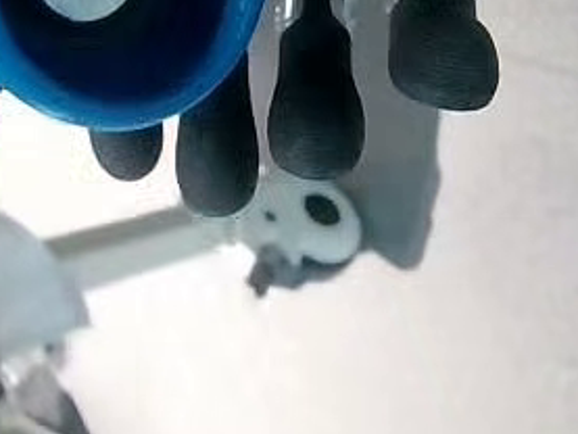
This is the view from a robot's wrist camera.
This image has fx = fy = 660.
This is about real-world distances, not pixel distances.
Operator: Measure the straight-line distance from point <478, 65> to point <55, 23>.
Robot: About 7.0 cm.
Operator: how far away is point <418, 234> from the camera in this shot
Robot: About 53.6 cm.
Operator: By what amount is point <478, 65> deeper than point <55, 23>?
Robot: About 4.1 cm.
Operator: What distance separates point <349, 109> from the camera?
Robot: About 11.6 cm.
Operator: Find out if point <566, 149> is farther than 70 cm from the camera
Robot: No.
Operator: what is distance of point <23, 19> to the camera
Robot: About 6.4 cm.
